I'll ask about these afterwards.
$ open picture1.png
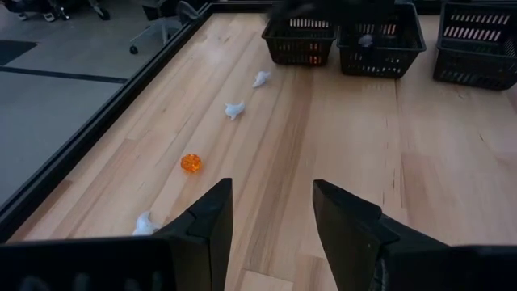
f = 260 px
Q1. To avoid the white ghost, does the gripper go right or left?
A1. right

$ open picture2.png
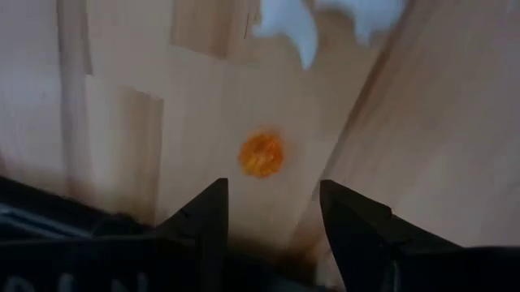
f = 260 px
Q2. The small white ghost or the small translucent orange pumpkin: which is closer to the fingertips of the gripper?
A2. small translucent orange pumpkin

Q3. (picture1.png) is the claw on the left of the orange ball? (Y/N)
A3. N.

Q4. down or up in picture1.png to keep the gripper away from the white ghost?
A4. up

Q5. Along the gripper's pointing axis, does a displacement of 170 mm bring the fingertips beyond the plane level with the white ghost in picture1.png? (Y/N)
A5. Y.

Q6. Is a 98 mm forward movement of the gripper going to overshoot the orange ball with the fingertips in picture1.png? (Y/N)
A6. N.

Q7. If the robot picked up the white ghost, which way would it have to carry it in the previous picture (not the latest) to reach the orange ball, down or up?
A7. up

